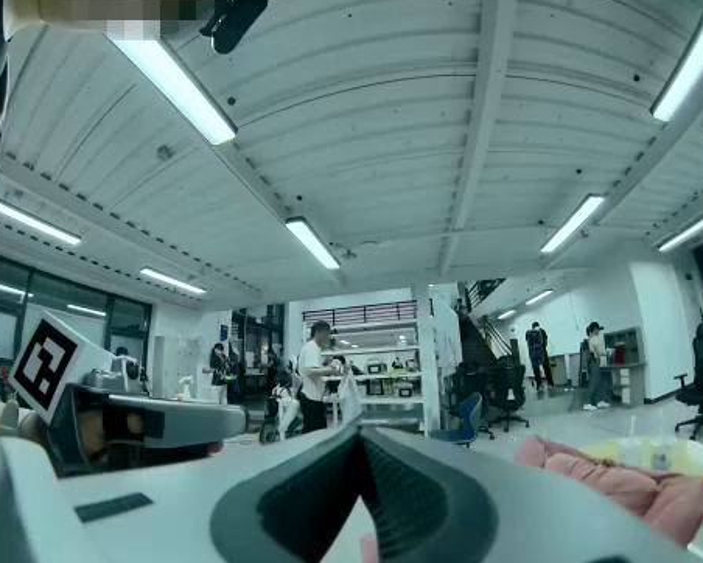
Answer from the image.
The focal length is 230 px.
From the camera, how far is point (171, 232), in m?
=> Roughly 2.582 metres.
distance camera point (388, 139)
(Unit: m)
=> Roughly 1.785 metres.
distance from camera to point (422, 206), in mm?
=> Roughly 2543 millimetres.
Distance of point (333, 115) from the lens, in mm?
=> Roughly 1591 millimetres.
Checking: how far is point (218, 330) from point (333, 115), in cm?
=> Roughly 436.6 centimetres.
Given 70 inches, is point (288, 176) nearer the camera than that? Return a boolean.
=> False
